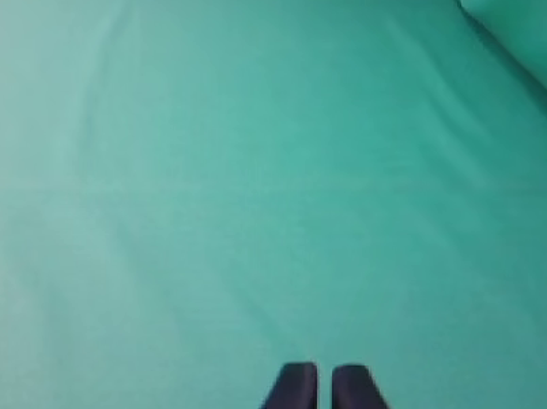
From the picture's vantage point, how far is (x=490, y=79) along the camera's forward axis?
50.2cm

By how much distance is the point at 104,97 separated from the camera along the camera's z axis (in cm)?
47.7

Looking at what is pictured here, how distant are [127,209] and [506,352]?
0.212m

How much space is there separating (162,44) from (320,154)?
19.7cm

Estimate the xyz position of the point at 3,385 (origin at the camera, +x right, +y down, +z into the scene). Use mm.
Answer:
(-110, 74, 283)

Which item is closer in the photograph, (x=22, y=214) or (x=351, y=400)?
(x=351, y=400)

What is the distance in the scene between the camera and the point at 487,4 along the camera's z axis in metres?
0.556

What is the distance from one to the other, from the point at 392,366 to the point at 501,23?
0.353 m

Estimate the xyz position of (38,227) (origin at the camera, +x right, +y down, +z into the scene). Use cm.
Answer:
(-12.3, 1.2, 36.3)

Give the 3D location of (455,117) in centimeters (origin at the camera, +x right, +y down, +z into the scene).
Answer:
(12.5, -6.0, 45.8)

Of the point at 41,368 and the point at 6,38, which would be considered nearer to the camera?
the point at 41,368

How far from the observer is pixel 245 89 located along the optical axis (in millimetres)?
488

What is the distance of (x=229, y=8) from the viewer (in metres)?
0.608

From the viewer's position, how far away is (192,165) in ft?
1.348

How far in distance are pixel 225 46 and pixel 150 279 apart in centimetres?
26.8

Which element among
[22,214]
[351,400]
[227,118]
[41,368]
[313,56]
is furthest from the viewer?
[313,56]

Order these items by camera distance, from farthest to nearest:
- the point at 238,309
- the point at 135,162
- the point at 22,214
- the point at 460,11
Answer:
the point at 460,11, the point at 135,162, the point at 22,214, the point at 238,309

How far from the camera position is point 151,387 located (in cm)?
28.0

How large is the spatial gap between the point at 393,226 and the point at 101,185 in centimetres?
16.9

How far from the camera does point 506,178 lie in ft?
1.311

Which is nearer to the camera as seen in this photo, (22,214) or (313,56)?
(22,214)

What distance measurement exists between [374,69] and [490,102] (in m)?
0.093

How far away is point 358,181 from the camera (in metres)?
0.397
